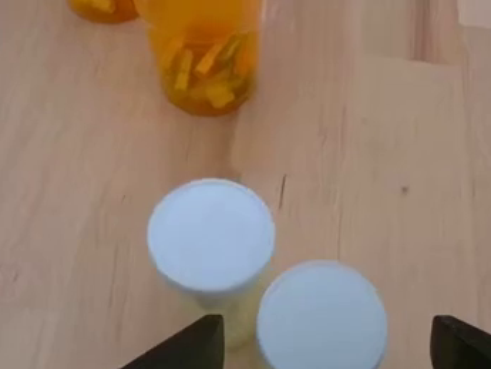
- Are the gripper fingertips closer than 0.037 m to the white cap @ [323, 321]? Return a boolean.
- True
